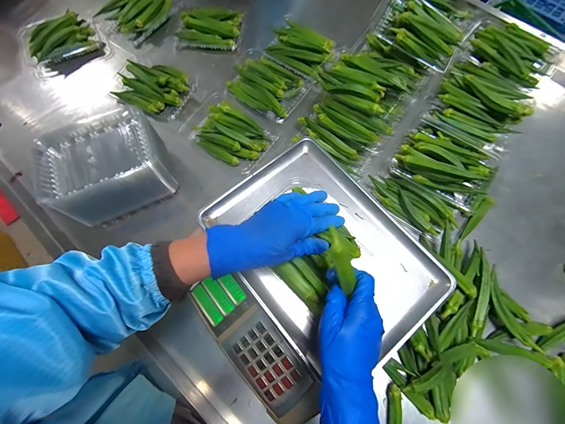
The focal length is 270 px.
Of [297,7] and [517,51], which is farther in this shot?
[297,7]

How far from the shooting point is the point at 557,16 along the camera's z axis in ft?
5.26

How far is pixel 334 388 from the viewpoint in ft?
0.88

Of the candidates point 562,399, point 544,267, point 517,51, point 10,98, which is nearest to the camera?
point 562,399

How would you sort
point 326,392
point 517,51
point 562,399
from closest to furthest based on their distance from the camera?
point 326,392, point 562,399, point 517,51

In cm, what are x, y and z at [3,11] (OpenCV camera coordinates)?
(-82.5, -59.3, 79.3)

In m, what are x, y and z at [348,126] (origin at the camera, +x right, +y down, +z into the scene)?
(0.135, -0.175, 0.549)

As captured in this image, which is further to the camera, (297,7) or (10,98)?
(297,7)

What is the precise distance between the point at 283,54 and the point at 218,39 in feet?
0.57

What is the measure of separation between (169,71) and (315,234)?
57.2cm

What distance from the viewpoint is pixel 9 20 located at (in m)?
0.81

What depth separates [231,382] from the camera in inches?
18.07

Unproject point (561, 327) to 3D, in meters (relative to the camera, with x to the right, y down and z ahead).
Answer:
(0.493, 0.204, 0.474)

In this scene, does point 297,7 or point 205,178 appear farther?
point 297,7

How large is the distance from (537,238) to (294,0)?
1.19 m

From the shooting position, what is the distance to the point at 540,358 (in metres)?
0.45

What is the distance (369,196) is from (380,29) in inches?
15.90

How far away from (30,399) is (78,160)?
407 mm

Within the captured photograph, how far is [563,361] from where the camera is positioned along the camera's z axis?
454 millimetres

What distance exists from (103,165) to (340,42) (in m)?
0.81

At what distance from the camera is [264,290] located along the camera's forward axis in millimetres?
407

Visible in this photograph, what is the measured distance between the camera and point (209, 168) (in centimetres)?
59.1

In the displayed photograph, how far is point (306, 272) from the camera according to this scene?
0.38 m
